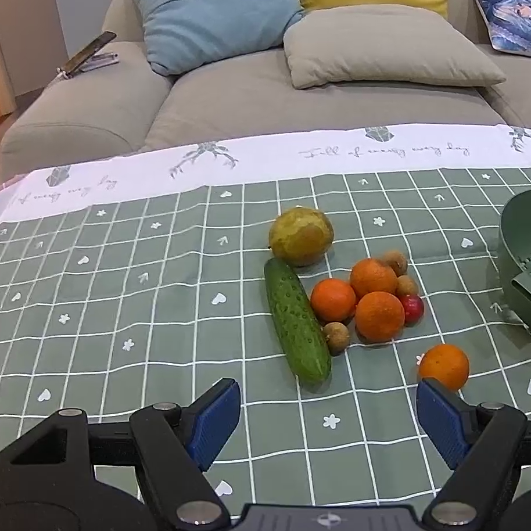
<question>Reading the image from its right edge, does the small red fruit at 411,302 come later than the cucumber?</question>
<answer>no</answer>
<question>If a tracker's offset is estimated x minus true x (rightward positive), and it put the estimate on the small red fruit at 411,302 when the truth was the cucumber, is the offset positive or negative?</question>
<answer>positive</answer>
